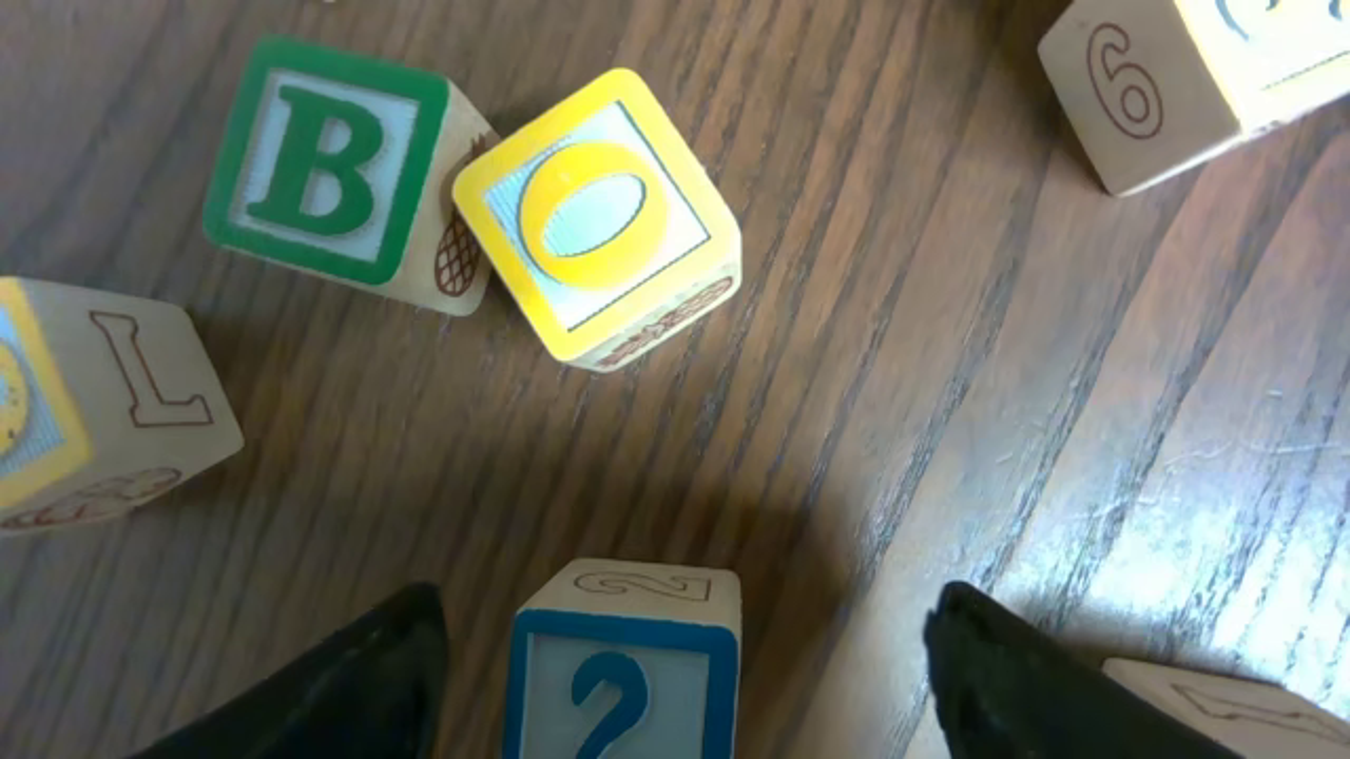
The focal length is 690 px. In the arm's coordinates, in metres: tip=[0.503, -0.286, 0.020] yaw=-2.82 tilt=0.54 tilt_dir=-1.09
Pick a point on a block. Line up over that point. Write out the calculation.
Block: pixel (119, 424)
Spot straight below the gripper: (673, 623)
Error right in the image: about -0.081 m
Error up in the image: about 0.027 m
Image right, in the arm's axes = (cos(yaw), sin(yaw)) = (cos(-2.82), sin(-2.82)) = (-0.949, -0.316)
Image up, in the arm's axes = (-sin(yaw), cos(yaw)) = (0.316, -0.949)
Move = error right * image right + error up * image up = -0.081 * (-0.949, -0.316) + 0.027 * (0.316, -0.949) = (0.085, 0.000) m
Goal = tip + move = (0.503, -0.286) + (0.085, 0.000) = (0.588, -0.286) m
Distance to move = sqrt(0.085^2 + 0.000^2) = 0.085 m
Already lined up (within 0.02 m)? 0.085 >= 0.02, so no
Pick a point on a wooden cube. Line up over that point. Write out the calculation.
Wooden cube: pixel (353, 133)
Spot straight below the gripper: (673, 623)
Error right in the image: about -0.042 m
Error up in the image: about 0.066 m
Image right, in the arm's axes = (cos(yaw), sin(yaw)) = (cos(-2.82), sin(-2.82)) = (-0.949, -0.316)
Image up, in the arm's axes = (-sin(yaw), cos(yaw)) = (0.316, -0.949)
Move = error right * image right + error up * image up = -0.042 * (-0.949, -0.316) + 0.066 * (0.316, -0.949) = (0.061, -0.049) m
Goal = tip + move = (0.503, -0.286) + (0.061, -0.049) = (0.564, -0.335) m
Distance to move = sqrt(0.061^2 + (-0.049)^2) = 0.078 m
Already lined up (within 0.02 m)? 0.078 >= 0.02, so no
